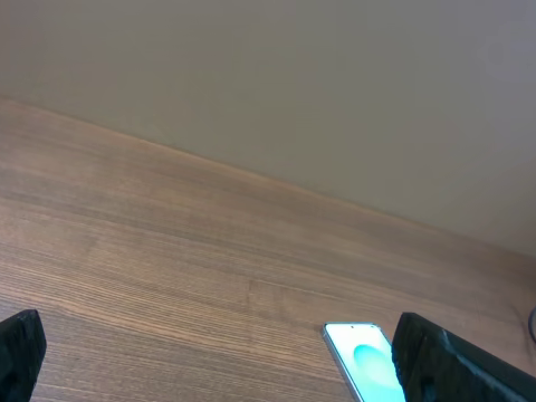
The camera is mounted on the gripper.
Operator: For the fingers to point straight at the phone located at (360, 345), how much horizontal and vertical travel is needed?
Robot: 5.2 inches right, 8.1 inches down
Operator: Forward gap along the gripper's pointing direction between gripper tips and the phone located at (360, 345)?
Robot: Approx. 7.1 inches
